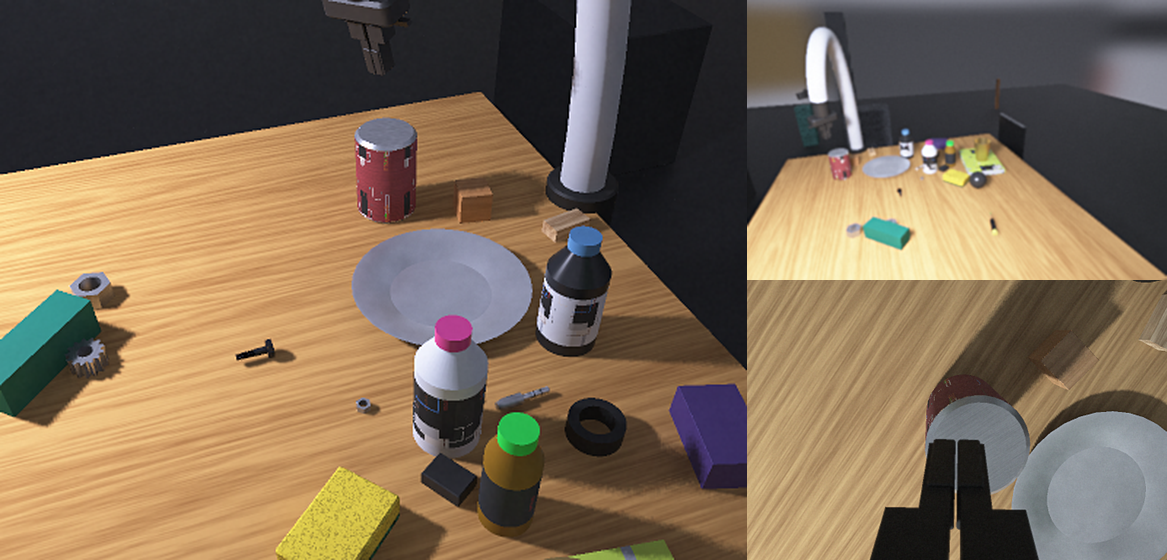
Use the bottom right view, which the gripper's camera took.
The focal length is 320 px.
How far should you strafe to line up with the plate?
Answer: right 16.1 centimetres
Estimate how much forward motion is left before the fingertips draw even with the plate.
Answer: ~15.7 centimetres
